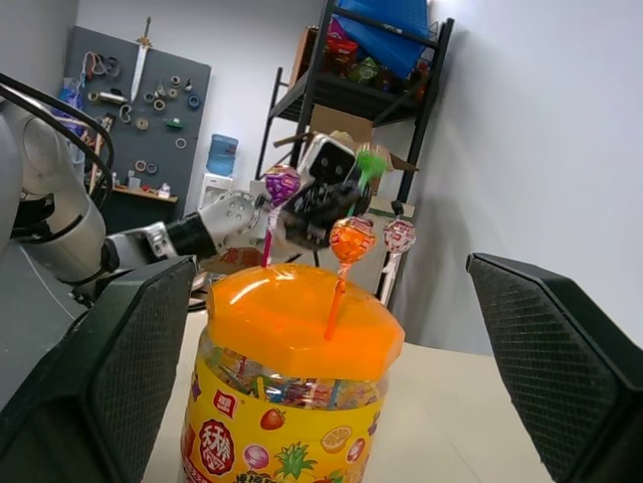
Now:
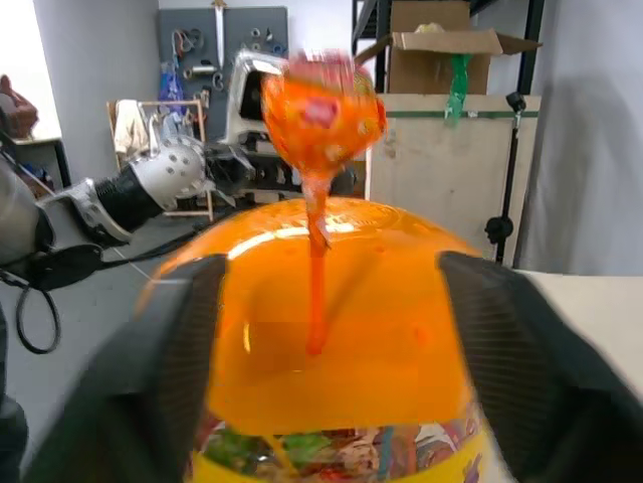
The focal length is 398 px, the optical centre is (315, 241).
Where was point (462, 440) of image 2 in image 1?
[381, 395]
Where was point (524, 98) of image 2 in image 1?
[403, 205]
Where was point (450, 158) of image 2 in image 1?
hidden
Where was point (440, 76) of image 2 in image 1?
hidden
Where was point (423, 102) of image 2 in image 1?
hidden
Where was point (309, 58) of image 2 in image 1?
moved
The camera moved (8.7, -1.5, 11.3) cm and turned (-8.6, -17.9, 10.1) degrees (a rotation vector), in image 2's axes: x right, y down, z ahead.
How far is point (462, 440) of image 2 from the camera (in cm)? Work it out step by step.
In image 1: (381, 395)
Lens distortion: small
Corrected for the turn = (381, 395) rotated by (8.6, 17.9, -10.1) degrees = (538, 317)
Disparity in y = 317 - 440 = -123 px
Pixels from centre = 317 - 241 = 76 px
Depth = (focal length · move down - pixels from centre · move ahead) / disparity = (398 · (-1.5) - 76 · 11.3) / (-123) = (-597 - 858.8) / (-123) = -1455.8 / (-123) = 11.8 cm
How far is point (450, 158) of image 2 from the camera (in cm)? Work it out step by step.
In image 1: hidden, so can't triangulate
Depth by eye ≈ 99.3 cm
